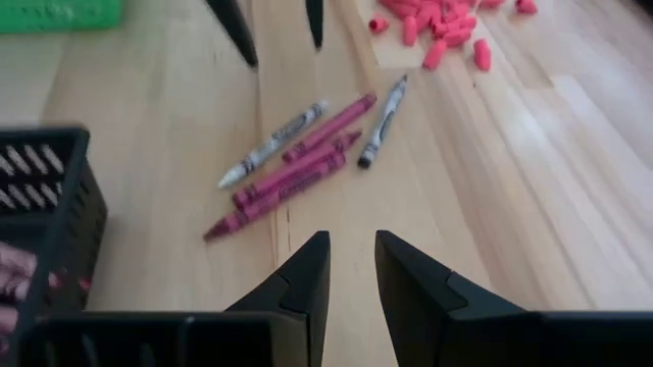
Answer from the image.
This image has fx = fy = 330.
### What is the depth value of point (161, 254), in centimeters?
about 16.6 cm

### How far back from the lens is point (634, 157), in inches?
about 8.9 in

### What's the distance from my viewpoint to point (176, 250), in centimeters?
about 16.8 cm

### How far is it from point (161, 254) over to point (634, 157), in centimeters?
about 30.7 cm

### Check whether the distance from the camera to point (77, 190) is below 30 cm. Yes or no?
yes

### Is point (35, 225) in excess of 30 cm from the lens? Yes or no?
no

